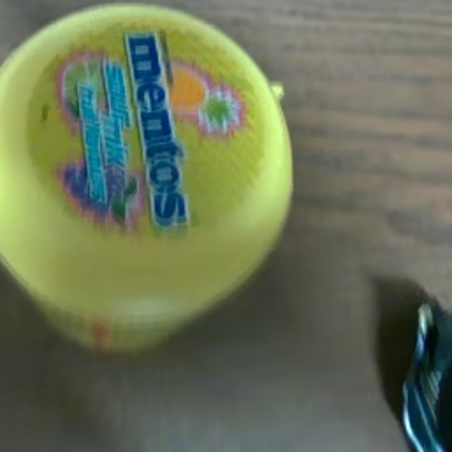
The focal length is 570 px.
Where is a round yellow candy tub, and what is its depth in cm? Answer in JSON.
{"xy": [123, 174], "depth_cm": 8.9}
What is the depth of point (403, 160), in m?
0.20
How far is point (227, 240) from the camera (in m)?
0.09
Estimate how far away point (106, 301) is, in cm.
9.2
